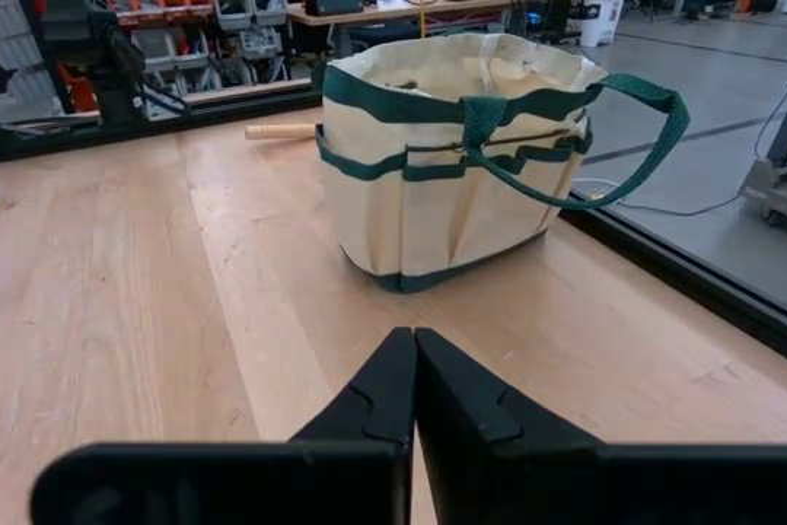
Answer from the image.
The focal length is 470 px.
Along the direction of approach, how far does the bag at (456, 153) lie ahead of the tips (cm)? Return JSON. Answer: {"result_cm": 18}
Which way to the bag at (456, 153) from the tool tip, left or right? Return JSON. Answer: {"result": "right"}
